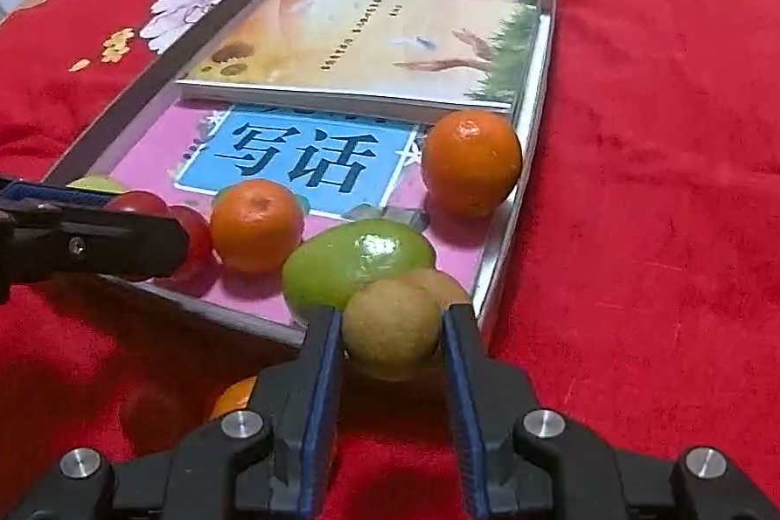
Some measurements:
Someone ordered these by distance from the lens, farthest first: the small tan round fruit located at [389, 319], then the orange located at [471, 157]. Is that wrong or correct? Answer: Wrong.
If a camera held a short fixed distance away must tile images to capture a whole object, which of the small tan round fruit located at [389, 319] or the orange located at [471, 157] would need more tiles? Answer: The orange.
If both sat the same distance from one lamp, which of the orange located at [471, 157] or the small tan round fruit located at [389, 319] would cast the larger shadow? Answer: The orange.
